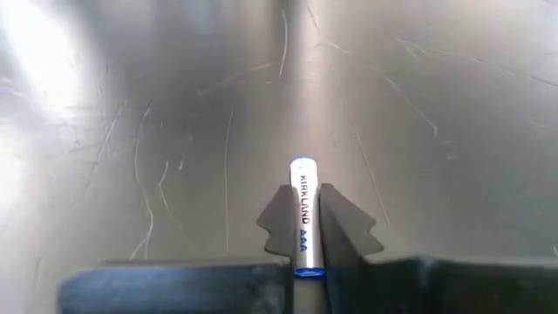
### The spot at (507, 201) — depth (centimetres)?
~8.4 cm

